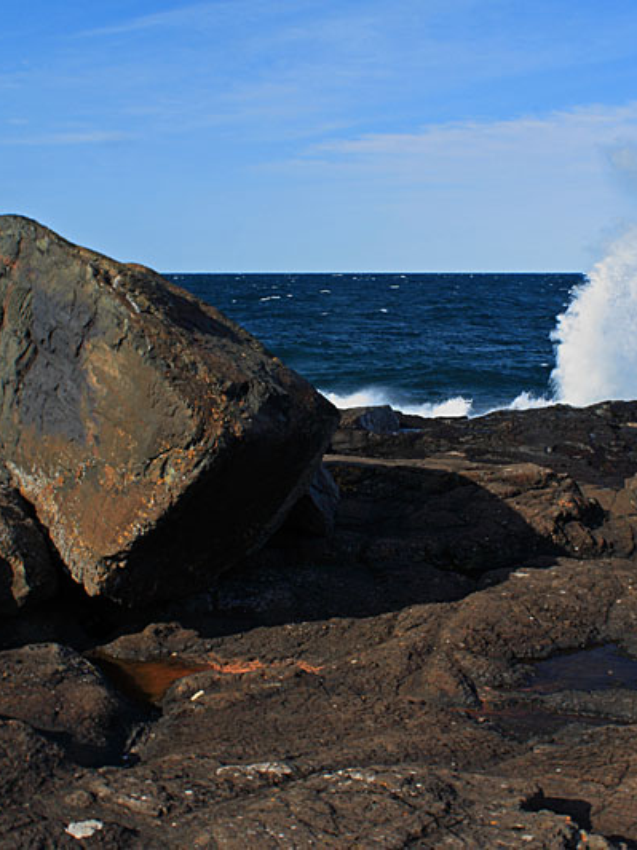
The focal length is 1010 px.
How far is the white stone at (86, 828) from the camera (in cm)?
330.5
